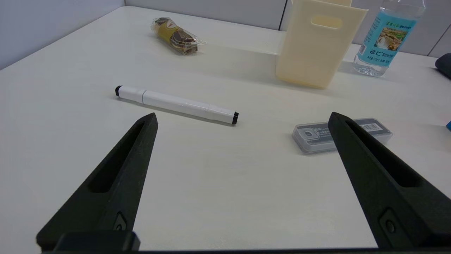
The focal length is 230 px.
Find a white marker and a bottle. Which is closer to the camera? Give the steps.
White marker: at (188, 107), depth ≈ 27.2 cm
Bottle: at (400, 14), depth ≈ 37.7 cm
Depths: 27.2 < 37.7
Closer to the camera: white marker
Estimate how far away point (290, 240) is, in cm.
17.7
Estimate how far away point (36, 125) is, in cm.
23.3
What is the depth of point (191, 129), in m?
0.259
